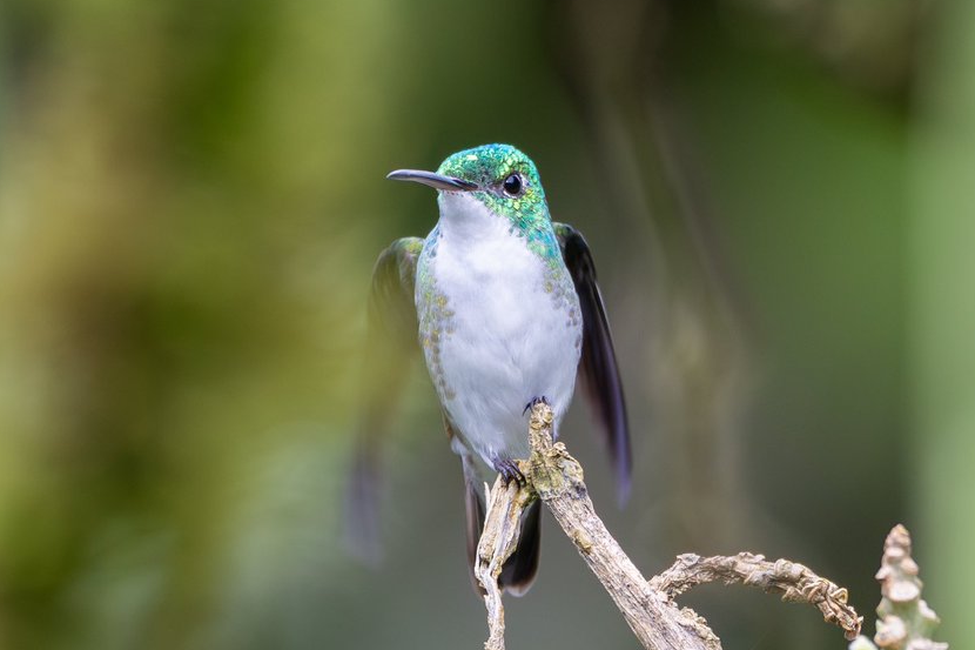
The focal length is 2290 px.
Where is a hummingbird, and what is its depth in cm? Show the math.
Position in the image: (489, 335)
Edges: (493, 145), (502, 584)
Apparent span = sqrt((502 - 493)^2 + (584 - 145)^2) = 439 px
Real span: about 7.6 cm
Depth = focal length * real span / apparent span = 2290 * 7.6 / 439 = 39.6 cm
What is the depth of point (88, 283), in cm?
51.4
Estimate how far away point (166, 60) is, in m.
0.51
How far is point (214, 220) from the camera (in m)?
0.52
